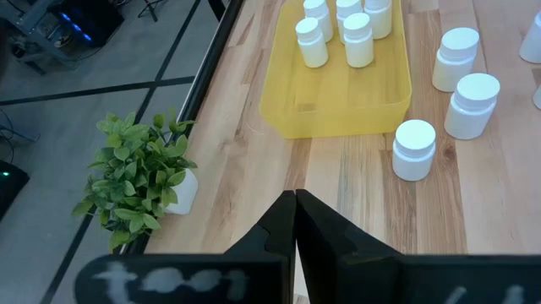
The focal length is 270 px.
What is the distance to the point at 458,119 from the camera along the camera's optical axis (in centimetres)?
29.6

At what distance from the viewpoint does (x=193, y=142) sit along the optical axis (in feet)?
1.556

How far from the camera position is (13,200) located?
186.5 centimetres

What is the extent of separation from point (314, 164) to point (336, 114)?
0.075m

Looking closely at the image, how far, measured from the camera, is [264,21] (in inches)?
22.96

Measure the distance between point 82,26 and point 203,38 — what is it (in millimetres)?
1235

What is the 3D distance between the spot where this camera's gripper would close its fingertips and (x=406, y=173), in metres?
0.238

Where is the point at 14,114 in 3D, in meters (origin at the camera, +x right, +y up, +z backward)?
(-2.464, 0.385, -2.588)

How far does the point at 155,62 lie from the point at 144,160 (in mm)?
2136

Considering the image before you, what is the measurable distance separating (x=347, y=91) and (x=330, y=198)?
6.79 inches

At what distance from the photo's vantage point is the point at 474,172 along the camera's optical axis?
0.298m

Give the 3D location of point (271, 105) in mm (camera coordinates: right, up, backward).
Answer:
(-1, 72, -396)

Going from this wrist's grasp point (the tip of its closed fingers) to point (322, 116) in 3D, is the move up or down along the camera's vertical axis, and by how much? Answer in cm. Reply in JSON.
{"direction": "up", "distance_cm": 6.7}

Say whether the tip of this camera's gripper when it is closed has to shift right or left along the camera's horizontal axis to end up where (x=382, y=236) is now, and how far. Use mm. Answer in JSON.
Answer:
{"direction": "right", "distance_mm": 110}

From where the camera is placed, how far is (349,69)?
43.3 cm

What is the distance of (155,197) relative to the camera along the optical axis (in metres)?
0.325

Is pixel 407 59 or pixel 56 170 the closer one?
pixel 407 59

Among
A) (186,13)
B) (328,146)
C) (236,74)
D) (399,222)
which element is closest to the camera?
(399,222)

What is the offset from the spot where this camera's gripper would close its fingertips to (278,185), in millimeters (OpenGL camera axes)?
(-2, -23, -265)

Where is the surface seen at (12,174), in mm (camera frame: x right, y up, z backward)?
(-1777, -135, -1849)

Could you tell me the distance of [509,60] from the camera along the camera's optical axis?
0.348 meters

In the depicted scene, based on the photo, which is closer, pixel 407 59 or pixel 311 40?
pixel 407 59

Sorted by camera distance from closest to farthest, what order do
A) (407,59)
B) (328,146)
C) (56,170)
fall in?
(407,59) < (328,146) < (56,170)

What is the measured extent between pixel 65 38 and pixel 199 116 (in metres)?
2.992

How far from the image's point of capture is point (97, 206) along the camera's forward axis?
1.140ft

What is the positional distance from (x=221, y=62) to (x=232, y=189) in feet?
0.972

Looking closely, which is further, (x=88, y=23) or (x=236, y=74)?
(x=88, y=23)
